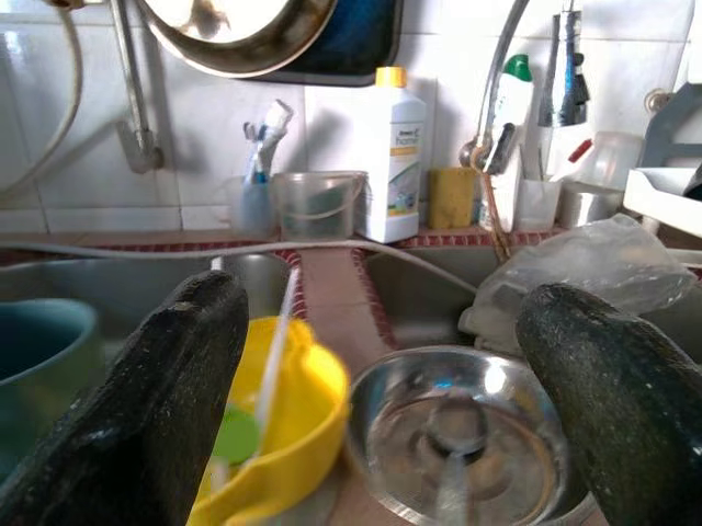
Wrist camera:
[request] Which object has the greater depth, the surface at (498, 398) or the surface at (608, 413)?
[reply] surface at (498, 398)
[request] Please report the distance between the lens and the hanging pan seen at (236, 32). Measure in centimeters. Digits only.
[reply] 50.8
[request] Is the surface at (237, 21) nearer the camera than the surface at (477, 510) is? Return a boolean.
[reply] false
[request] Determine whether the surface at (627, 263) is positioned at a distance of less than 70 cm from the camera. Return a boolean.
[reply] true
[request] If you measured from the camera, would the surface at (36, 230) or the surface at (389, 449) be closer?
[reply] surface at (389, 449)
[request] What's the 3D distance the surface at (627, 263) to the hanging pan seen at (236, 32)? Measure in centimeters. Digits only.
[reply] 53.1
[request] Could you work out the distance between the surface at (477, 510) and the surface at (389, 449)? Measure in centimeters. Digits only.
[reply] 5.5
